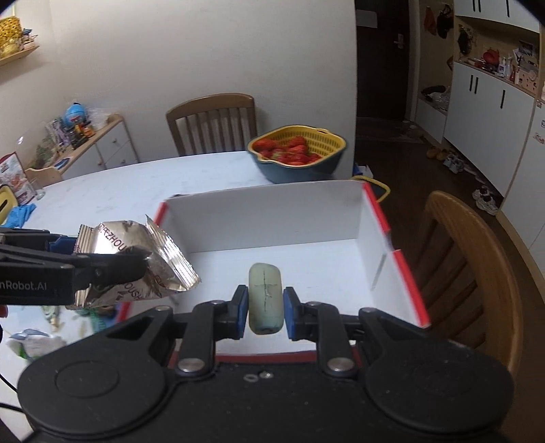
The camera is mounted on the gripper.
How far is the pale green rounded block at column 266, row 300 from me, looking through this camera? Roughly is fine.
5 inches
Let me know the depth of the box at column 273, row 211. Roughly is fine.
14 inches
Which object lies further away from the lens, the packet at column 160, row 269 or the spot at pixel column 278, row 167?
the spot at pixel column 278, row 167
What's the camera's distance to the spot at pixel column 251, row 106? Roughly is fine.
43 inches
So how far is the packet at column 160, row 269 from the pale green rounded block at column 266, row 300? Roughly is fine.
3 inches
